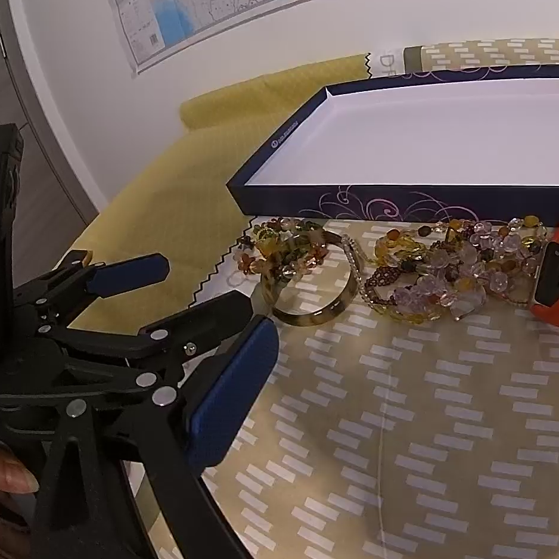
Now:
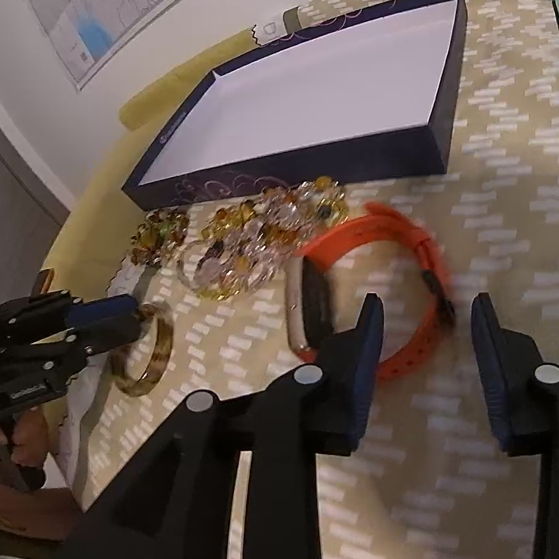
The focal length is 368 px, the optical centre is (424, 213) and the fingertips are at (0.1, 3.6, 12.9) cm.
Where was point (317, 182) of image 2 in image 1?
[526, 220]
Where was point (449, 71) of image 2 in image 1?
out of view
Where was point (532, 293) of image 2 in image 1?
out of view
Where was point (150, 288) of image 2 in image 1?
[282, 300]
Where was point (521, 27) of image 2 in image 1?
out of view
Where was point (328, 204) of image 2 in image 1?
[539, 241]
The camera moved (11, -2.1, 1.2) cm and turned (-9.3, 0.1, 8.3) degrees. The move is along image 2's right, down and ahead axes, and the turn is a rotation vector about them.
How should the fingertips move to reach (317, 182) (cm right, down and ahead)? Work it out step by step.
Match in image 1: (526, 220)
Lens distortion: small
Without the rotation = (526, 220) rotated by (9.3, -0.1, -8.3) degrees = (522, 145)
Parallax in x = 522 − 317 = 205 px
Pixels from centre = 522 − 424 = 98 px
Depth = (focal length × move right − pixels from centre × move ahead) ÷ parallax = (368 × 11 − 98 × 1.2) ÷ 205 = (4048 − 117.6) ÷ 205 = 3930.4 ÷ 205 = 19.2 cm
Right of the camera ≈ -5.8 cm
Down from the camera ≈ -1.7 cm
From the fingertips = (right, down, depth) − fingertips = (-5.8, -1.7, 19.2) − (0.1, 3.6, 12.9) = (-5.9, -5.3, 6.3) cm
Between the fingers? no
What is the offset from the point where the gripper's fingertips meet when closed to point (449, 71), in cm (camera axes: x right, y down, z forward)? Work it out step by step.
Match in image 1: out of view, so can't triangulate
Estimated depth ≈ 19.5 cm
Right of the camera ≈ 1.4 cm
Down from the camera ≈ -8.0 cm
From the fingertips = (right, down, depth) − fingertips = (1.4, -8.0, 19.5) − (0.1, 3.6, 12.9) = (1.3, -11.6, 6.6) cm
Between the fingers? no
